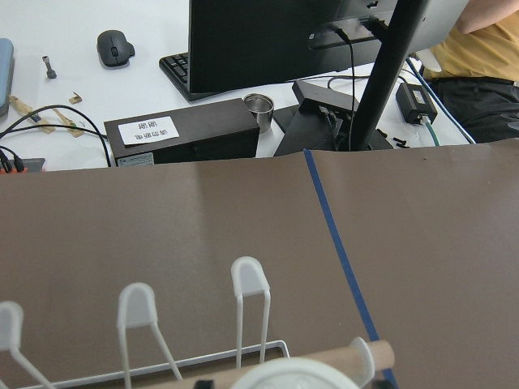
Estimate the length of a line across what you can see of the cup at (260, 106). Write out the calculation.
True size ≈ 6.4 cm
Edges: (254, 93), (270, 125)
Size in pixels = √((270 − 254)² + (125 − 93)²) = 36 px
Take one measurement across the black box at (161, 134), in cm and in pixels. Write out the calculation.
True size ≈ 22.7 cm
Edges: (108, 138), (258, 127)
Size in pixels = √((258 − 108)² + (138 − 127)²) = 150 px
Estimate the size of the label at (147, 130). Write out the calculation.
True size ≈ 8.0 cm
Edges: (121, 136), (174, 125)
Size in pixels = √((174 − 121)² + (136 − 125)²) = 54 px
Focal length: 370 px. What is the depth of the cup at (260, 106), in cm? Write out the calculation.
Depth = focal length × true size / size in pixels = 370 × 6.4 / 36 = 65.8 cm
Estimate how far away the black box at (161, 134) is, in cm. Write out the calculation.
Depth = focal length × true size / size in pixels = 370 × 22.7 / 150 = 56.0 cm
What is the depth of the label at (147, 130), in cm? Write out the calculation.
Depth = focal length × true size / size in pixels = 370 × 8.0 / 54 = 54.8 cm
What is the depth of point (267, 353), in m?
0.351
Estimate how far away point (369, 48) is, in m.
0.610
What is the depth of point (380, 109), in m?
0.585
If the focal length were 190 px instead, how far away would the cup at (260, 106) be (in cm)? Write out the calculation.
Depth = focal length × true size / size in pixels = 190 × 6.4 / 36 = 33.8 cm
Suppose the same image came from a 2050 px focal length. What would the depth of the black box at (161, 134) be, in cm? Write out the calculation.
Depth = focal length × true size / size in pixels = 2050 × 22.7 / 150 = 310.2 cm
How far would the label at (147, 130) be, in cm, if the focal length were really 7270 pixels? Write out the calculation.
Depth = focal length × true size / size in pixels = 7270 × 8.0 / 54 = 1077.0 cm
